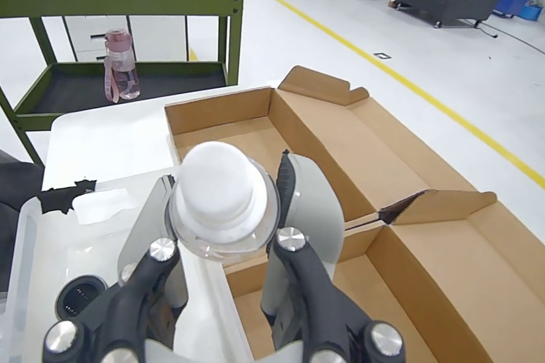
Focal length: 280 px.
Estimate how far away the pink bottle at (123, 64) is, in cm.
87.6
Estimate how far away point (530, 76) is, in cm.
225.2
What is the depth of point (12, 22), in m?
2.433
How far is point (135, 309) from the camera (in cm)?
7.1
